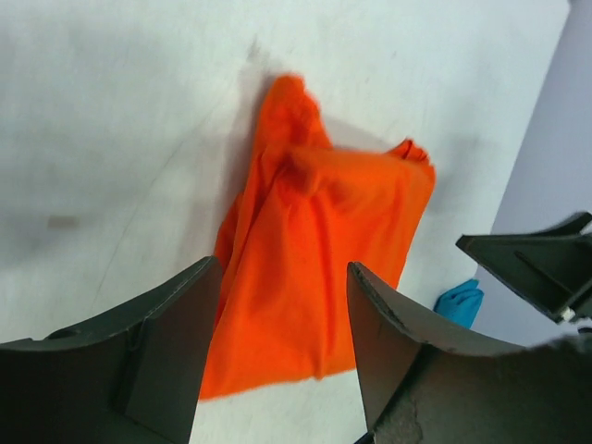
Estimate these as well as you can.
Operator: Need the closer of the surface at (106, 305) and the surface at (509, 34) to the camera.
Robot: I'd say the surface at (106, 305).
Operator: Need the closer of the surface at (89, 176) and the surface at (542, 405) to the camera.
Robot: I'd say the surface at (542, 405).
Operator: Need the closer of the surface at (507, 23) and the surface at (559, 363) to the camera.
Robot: I'd say the surface at (559, 363).
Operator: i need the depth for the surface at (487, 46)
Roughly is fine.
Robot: Estimated at 16 inches.
